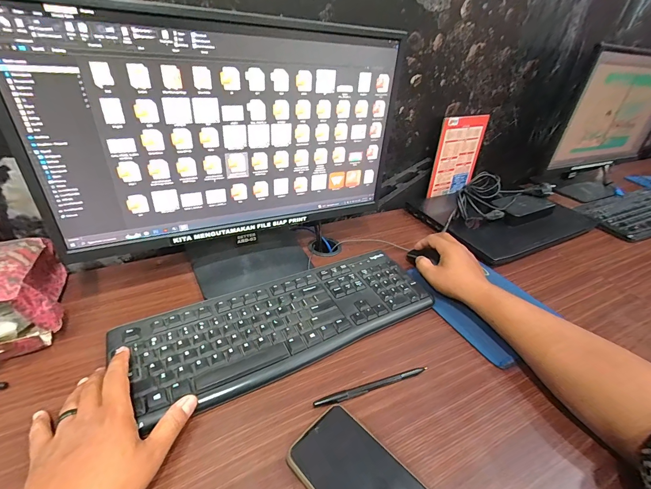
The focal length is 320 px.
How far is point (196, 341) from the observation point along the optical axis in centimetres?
39.8

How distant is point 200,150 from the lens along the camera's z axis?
423 mm

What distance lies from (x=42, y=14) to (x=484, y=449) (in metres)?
0.619

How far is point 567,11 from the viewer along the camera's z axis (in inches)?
28.48

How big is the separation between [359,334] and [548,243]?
532 mm

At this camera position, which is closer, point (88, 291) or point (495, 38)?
point (88, 291)

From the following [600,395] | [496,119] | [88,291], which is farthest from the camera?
[496,119]

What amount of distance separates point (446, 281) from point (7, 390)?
57.0cm

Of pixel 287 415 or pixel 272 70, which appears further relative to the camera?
pixel 272 70

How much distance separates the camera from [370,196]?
59.9 centimetres

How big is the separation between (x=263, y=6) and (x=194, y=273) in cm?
41.9

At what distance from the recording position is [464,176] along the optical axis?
842 mm

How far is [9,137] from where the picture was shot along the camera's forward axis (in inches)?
13.02

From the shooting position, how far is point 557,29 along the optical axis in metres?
0.739

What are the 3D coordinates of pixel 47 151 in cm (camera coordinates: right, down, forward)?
(-30.8, -10.3, 35.1)

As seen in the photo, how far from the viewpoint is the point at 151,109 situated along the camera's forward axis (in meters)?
0.376

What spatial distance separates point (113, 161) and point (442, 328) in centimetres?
49.6

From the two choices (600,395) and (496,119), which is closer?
(600,395)

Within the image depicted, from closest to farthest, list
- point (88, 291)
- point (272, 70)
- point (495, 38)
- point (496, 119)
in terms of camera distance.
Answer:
point (272, 70)
point (88, 291)
point (495, 38)
point (496, 119)

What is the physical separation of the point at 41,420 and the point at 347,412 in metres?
0.308

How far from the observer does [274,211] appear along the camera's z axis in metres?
0.520

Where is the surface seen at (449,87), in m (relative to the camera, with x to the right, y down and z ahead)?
(0.272, -0.343, 0.693)

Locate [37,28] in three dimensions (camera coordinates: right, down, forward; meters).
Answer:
(-0.274, -0.206, 0.302)
